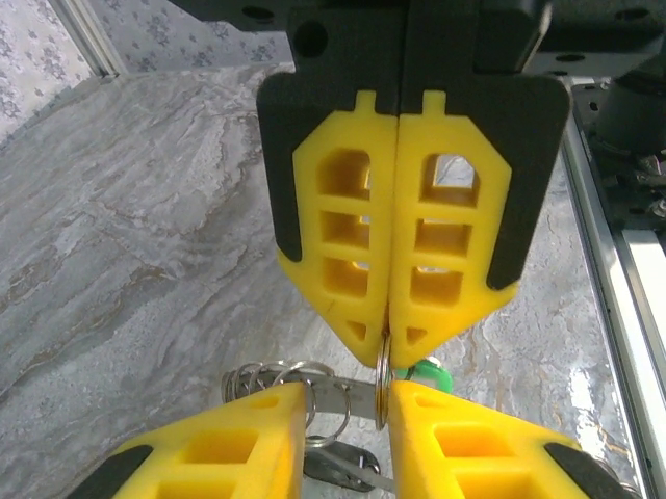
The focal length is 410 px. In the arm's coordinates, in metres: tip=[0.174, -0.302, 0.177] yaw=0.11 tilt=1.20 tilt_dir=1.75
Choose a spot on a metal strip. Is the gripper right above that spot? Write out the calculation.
Metal strip: at (635, 373)
Where the gripper would land: below the image
Gap right in the image ≈ 0.146 m
Gap up in the image ≈ 0.072 m
Image right, in the arm's axes = (cos(yaw), sin(yaw)) = (cos(0.11), sin(0.11)) = (0.994, 0.110)
Image up, in the arm's axes = (-sin(yaw), cos(yaw)) = (-0.110, 0.994)
Move = gap right · image right + gap up · image up = 0.146 · (0.994, 0.110) + 0.072 · (-0.110, 0.994) = (0.137, 0.088) m
Goal = tip + move = (0.174, -0.302) + (0.137, 0.088) = (0.311, -0.214) m
Distance to move = √(0.137² + 0.088²) = 0.163 m
Lined up (within 0.02 m)? 0.163 ≥ 0.02, so no
